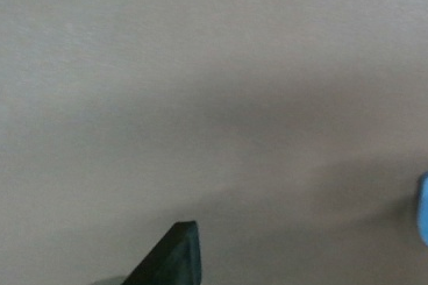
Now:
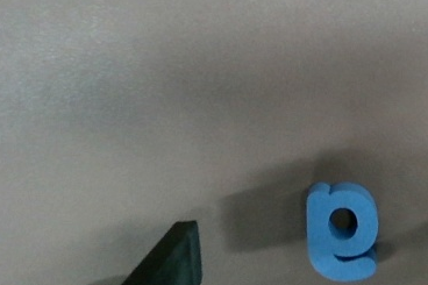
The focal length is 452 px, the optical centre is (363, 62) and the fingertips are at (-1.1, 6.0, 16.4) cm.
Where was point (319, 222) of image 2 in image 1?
out of view
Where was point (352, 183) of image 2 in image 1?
out of view
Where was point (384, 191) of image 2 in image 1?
out of view
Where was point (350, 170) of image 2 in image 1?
out of view
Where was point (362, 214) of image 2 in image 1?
out of view
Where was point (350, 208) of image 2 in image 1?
out of view
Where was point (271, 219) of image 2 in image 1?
[390, 196]
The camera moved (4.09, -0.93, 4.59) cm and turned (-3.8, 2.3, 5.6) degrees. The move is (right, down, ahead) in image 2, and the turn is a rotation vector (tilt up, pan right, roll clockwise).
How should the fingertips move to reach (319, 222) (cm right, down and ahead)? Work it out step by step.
Same point in image 1: out of view, so can't triangulate
Depth ≈ 14.7 cm
Right of the camera = (x - centre x) × depth / focal length = (319 - 363) × 14.7 / 452 = -1.4 cm
Down from the camera = (y - centre y) × depth / focal length = (222 - 62) × 14.7 / 452 = 5.2 cm
Offset = (right, down, depth) - fingertips = (-1.4, 5.2, 14.7) - (-1.1, 6.0, 16.4) = (-0.3, -0.8, -1.7) cm
Between the fingers? yes
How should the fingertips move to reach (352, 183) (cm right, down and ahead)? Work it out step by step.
Same point in image 1: out of view, so can't triangulate
Depth ≈ 15.1 cm
Right of the camera = (x - centre x) × depth / focal length = (352 - 363) × 15.1 / 452 = -0.4 cm
Down from the camera = (y - centre y) × depth / focal length = (183 - 62) × 15.1 / 452 = 4.0 cm
Offset = (right, down, depth) - fingertips = (-0.4, 4.0, 15.1) - (-1.1, 6.0, 16.4) = (0.7, -2.0, -1.3) cm
Between the fingers? no
